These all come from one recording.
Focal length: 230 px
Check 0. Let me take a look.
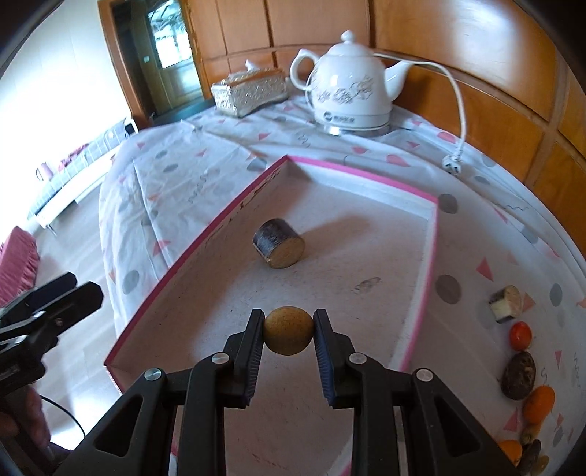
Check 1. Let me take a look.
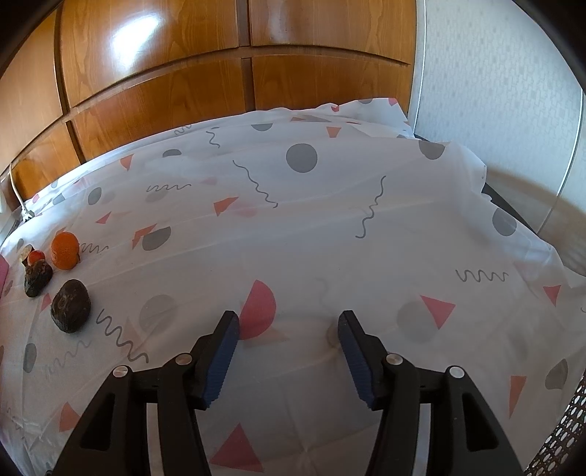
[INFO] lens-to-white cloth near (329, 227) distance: 17.3cm
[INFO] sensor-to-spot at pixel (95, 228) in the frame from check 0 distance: 35.4cm
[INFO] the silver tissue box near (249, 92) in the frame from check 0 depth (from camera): 42.9cm
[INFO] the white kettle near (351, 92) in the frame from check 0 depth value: 27.3cm
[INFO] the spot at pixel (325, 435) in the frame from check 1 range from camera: 8.0cm
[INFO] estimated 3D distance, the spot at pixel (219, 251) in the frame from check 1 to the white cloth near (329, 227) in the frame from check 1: 8.6cm
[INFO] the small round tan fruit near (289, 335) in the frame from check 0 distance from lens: 10.1cm
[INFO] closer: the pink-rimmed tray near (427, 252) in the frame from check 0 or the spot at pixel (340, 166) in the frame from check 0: the pink-rimmed tray near (427, 252) in the frame from check 0
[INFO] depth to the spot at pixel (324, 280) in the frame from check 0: 18.3cm
